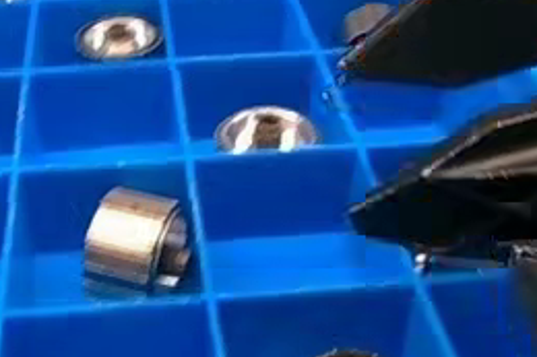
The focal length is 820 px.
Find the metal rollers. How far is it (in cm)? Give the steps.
Pixel: (133, 238)
Opposite edges: (88, 231), (192, 255)
Apparent size = √((192 - 88)² + (255 - 231)²) = 107 px
Actual size ≈ 3.0 cm
Distance from the camera = focal length · actual size / apparent size = 820 · 3.0 / 107 = 23.0 cm
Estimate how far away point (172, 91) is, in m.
0.271
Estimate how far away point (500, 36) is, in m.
0.195
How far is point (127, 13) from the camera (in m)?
0.311
